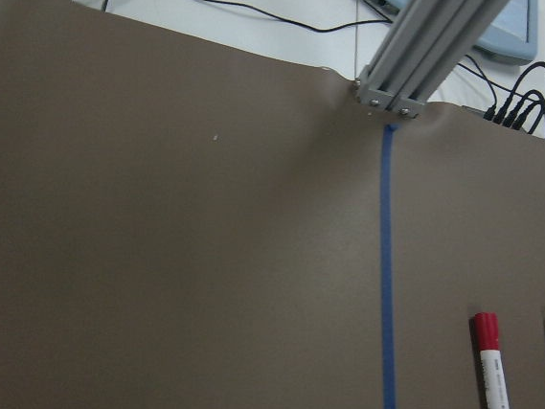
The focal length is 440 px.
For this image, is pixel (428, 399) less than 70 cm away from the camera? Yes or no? Yes
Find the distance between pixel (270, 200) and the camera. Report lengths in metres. The camera is 0.378 m from pixel (270, 200).
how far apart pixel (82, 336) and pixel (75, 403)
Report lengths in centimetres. Around 4.1 cm, point to point.
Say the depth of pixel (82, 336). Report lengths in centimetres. It's 29.7 cm away.
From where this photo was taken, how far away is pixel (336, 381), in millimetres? I'd estimate 325 mm.
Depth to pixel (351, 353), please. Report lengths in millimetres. 337 mm or so.
